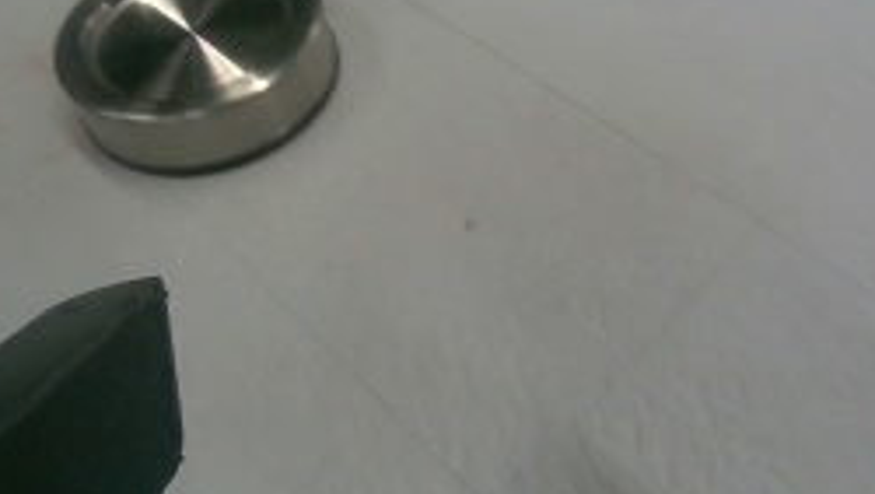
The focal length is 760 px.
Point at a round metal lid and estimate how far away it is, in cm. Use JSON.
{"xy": [197, 50], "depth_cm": 20.1}
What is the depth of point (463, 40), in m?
0.224
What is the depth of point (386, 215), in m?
0.190
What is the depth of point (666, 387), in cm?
16.2
